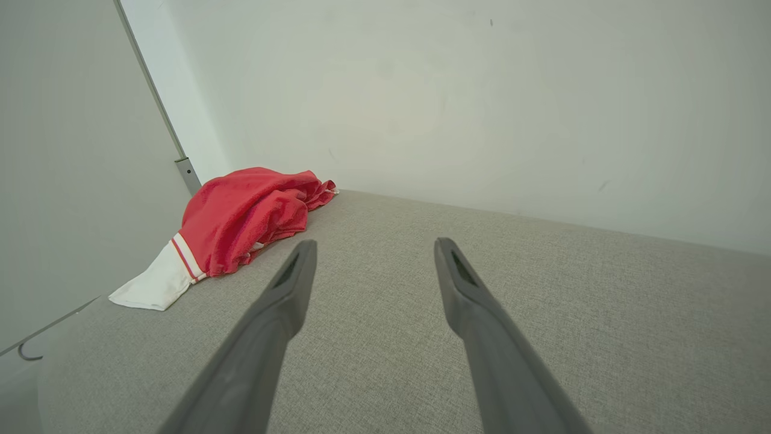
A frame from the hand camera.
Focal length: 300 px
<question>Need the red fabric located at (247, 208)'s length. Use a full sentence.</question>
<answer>Physically, the red fabric located at (247, 208) is about 8.2 inches in length.</answer>
